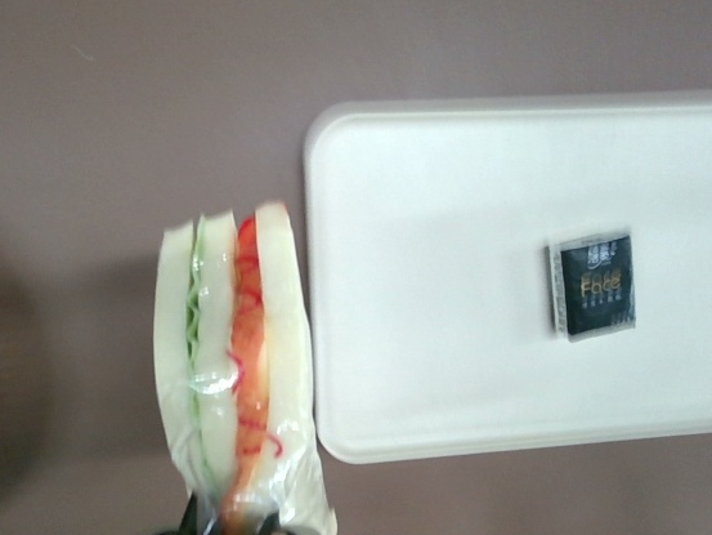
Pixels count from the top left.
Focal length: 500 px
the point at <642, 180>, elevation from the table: 0.00 metres.
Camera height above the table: 0.37 metres.
